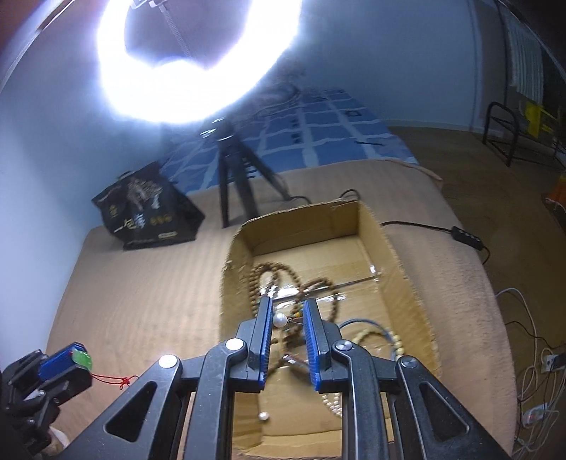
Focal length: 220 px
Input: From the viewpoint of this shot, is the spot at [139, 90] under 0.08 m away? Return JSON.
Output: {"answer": false}
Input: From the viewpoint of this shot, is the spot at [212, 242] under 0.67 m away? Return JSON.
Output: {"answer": true}
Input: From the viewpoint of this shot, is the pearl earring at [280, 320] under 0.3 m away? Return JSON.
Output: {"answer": true}
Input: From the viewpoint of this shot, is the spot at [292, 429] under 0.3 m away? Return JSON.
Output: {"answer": true}
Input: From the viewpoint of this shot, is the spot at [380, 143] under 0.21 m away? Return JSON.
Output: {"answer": false}
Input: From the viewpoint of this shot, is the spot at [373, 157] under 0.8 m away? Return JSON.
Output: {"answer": true}
